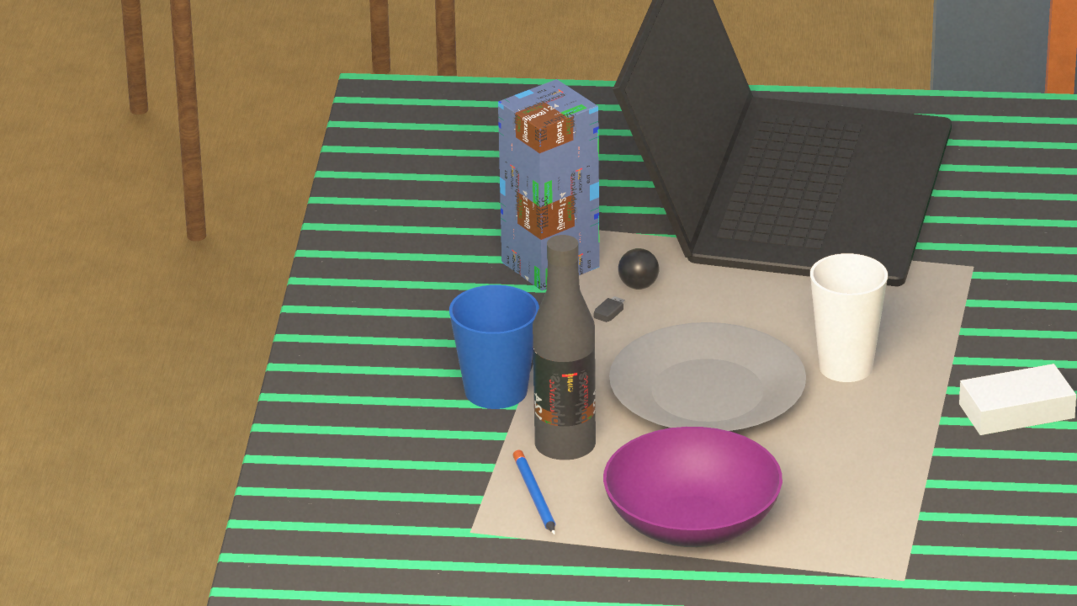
(1) How much distance lies between the laptop at column 770, row 156 and the plate at column 708, row 376, point to point?
Solution: 42 centimetres
(2) From the camera, how far is the plate at column 708, row 376?
Solution: 409 centimetres
(3) The surface at column 629, row 32 is how far from the box at column 1017, row 399?
Solution: 242 centimetres
(4) If you measured straight from the plug at column 609, row 309 to the surface at column 766, row 76 with a ruler, what would you get?
Solution: 208 centimetres
